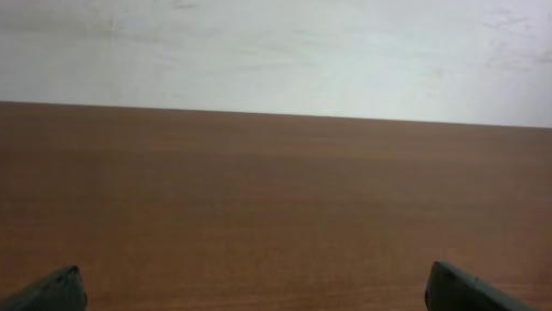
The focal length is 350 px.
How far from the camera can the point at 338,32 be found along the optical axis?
1.912ft

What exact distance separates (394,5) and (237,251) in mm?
468

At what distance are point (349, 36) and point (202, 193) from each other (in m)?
0.363

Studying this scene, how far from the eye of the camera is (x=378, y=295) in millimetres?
316

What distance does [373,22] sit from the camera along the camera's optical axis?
58.3 cm

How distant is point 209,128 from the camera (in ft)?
1.828

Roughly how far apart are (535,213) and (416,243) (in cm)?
19.8

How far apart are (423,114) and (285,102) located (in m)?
0.269

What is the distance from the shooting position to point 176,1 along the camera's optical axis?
524 millimetres

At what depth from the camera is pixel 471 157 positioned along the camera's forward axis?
0.584 m

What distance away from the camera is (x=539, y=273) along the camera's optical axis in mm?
367

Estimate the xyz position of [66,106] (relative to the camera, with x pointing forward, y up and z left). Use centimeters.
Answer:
(57.0, 8.3, 34.9)

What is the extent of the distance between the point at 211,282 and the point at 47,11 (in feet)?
1.553

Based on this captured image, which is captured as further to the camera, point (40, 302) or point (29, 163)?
point (29, 163)

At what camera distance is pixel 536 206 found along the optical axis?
0.479 metres

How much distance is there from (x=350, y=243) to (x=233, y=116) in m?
0.324

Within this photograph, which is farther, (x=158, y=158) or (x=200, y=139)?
(x=200, y=139)

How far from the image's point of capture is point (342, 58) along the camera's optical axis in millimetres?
606

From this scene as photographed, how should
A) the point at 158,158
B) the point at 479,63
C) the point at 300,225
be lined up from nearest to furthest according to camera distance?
the point at 300,225, the point at 158,158, the point at 479,63

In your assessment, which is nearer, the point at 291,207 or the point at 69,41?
the point at 291,207

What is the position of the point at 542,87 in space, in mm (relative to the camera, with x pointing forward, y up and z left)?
(690, 129, -506)

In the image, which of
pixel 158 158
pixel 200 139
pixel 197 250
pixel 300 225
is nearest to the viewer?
pixel 197 250

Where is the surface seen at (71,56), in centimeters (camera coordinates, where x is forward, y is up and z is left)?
(53.8, 15.7, 32.3)
